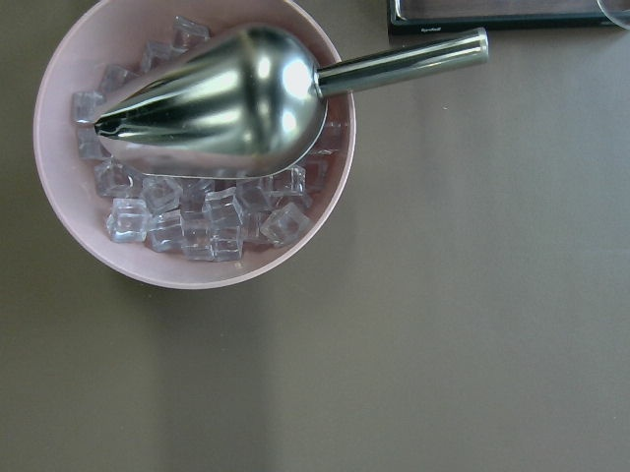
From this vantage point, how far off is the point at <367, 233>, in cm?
37.1
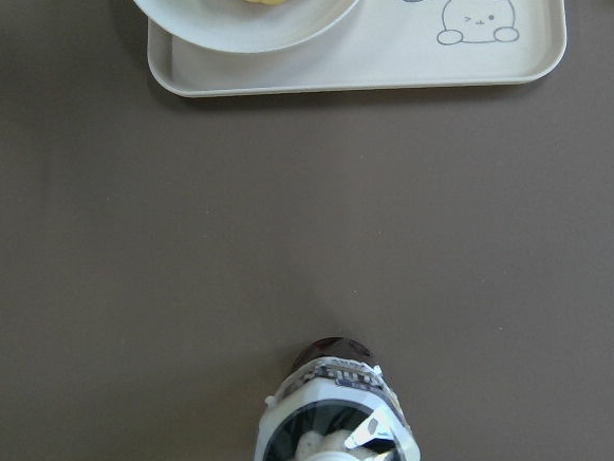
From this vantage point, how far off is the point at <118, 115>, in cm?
37.7
